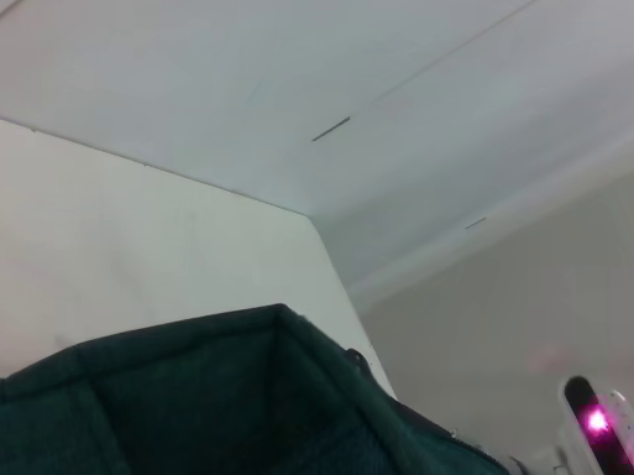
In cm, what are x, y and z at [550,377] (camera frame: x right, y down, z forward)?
(43.8, 26.5, 144.3)

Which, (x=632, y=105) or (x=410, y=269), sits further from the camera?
(x=410, y=269)

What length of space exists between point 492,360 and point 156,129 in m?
1.056

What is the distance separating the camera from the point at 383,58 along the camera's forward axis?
2.049ft

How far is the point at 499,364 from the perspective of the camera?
1474 millimetres

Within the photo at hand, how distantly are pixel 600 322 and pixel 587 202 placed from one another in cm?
22.2

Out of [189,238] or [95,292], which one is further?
[189,238]

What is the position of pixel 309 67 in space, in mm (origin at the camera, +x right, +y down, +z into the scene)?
(-6, -133, 590)

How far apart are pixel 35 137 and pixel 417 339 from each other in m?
1.121

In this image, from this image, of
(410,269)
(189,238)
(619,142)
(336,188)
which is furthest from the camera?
(410,269)

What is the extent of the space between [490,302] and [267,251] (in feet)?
2.619

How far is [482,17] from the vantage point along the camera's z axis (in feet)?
2.046

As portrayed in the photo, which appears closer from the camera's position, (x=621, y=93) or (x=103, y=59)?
(x=103, y=59)

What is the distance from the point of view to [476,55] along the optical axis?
0.687 m

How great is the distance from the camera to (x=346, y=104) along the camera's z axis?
681mm

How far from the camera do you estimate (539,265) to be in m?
1.449

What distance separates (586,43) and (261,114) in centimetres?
34.5

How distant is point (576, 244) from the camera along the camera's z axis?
1426 mm

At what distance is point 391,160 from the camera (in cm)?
86.7

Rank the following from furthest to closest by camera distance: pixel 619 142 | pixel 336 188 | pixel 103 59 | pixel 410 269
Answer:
1. pixel 410 269
2. pixel 619 142
3. pixel 336 188
4. pixel 103 59

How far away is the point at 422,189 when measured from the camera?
40.17 inches

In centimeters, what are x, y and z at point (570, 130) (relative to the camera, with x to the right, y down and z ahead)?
(33.1, -14.0, 101.1)

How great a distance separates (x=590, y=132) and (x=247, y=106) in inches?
24.50
